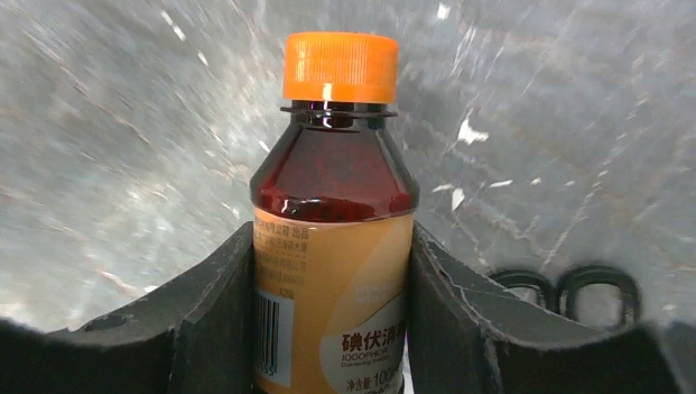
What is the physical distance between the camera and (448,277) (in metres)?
0.099

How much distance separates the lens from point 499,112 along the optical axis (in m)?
0.182

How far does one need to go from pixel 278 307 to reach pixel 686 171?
6.37 inches

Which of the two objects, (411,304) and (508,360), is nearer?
(508,360)

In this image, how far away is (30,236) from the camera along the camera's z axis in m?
0.198

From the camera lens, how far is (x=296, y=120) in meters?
0.117

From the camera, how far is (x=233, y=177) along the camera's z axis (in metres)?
0.191

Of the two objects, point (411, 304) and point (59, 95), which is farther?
point (59, 95)

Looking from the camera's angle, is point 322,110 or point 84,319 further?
point 84,319

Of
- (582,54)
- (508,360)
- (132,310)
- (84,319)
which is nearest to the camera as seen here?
(508,360)

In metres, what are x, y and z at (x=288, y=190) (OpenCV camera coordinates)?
(-0.014, -0.002, 0.110)

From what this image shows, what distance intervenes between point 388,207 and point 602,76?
0.389ft

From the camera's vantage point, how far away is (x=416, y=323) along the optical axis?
119 mm

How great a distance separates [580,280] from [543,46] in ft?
0.291

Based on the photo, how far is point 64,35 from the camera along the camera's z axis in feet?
0.609

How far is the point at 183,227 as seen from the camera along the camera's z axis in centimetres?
19.5

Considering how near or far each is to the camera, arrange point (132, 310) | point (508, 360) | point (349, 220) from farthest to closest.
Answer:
1. point (349, 220)
2. point (132, 310)
3. point (508, 360)

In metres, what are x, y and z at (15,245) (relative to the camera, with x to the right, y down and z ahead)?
(-0.139, 0.020, 0.199)

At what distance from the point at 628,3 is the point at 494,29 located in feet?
0.159

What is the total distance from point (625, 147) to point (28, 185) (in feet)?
0.775

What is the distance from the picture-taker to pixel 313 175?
0.359 feet

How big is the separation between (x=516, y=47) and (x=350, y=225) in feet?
0.369

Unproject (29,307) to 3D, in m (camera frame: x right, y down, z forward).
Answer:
(-0.135, 0.046, 0.203)
